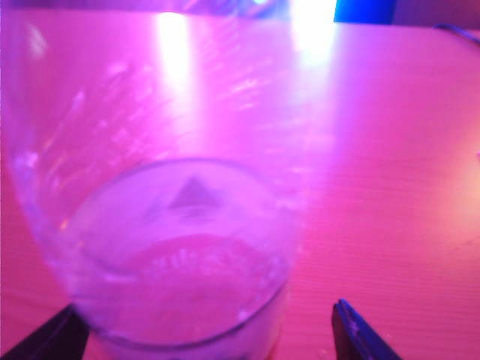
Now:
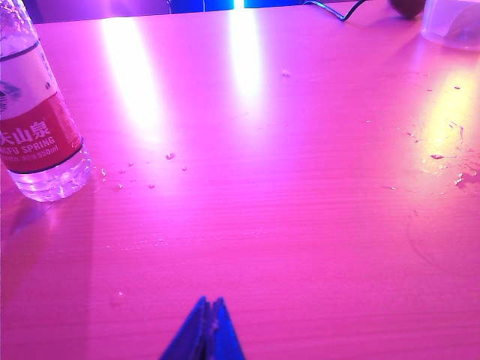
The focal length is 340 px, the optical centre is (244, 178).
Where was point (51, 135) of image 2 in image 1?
out of view
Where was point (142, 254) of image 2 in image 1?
out of view
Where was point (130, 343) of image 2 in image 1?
out of view
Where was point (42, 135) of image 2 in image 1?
out of view
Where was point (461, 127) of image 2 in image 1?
out of view
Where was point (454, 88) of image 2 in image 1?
out of view
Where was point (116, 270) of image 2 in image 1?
out of view
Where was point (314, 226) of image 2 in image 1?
out of view
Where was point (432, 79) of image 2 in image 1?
out of view
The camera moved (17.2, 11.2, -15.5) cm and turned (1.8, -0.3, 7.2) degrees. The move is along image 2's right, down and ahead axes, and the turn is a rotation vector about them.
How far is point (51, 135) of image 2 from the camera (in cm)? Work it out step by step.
Match in image 1: out of view, so can't triangulate
Estimated depth ≈ 27.4 cm
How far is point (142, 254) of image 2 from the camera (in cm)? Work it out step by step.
Match in image 1: out of view, so can't triangulate
Estimated depth ≈ 25.8 cm
